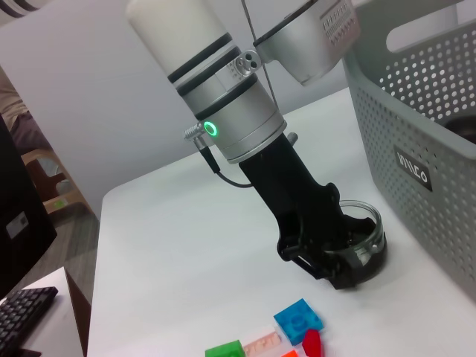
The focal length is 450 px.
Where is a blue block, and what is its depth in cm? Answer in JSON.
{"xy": [298, 319], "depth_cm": 38.9}
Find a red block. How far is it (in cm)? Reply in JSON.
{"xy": [309, 340], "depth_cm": 36.3}
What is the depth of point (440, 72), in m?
0.518
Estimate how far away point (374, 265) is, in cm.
39.9
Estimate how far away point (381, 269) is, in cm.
41.4
